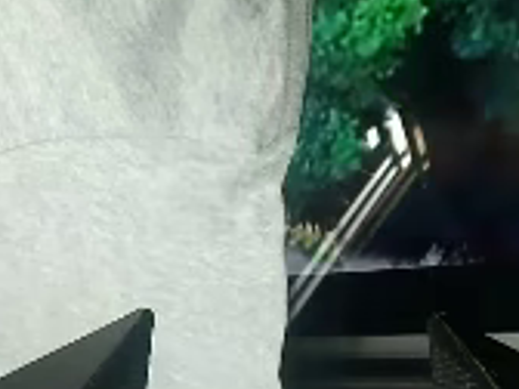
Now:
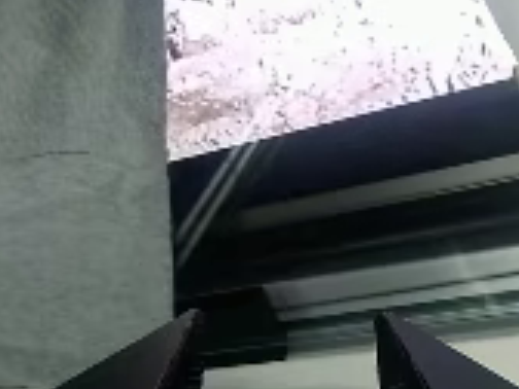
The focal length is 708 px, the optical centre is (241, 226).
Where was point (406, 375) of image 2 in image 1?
on the gripper
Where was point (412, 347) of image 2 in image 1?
on the gripper
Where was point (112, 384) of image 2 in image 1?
on the gripper
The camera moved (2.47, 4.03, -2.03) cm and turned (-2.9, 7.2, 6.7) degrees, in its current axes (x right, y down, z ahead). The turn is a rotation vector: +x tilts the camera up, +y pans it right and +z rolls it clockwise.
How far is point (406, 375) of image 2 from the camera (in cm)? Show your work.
Same point in image 1: it moves with the camera, so can't triangulate
Depth: about 14.3 cm
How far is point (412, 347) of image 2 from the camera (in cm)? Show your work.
Same point in image 1: it moves with the camera, so can't triangulate
Depth: about 14.1 cm
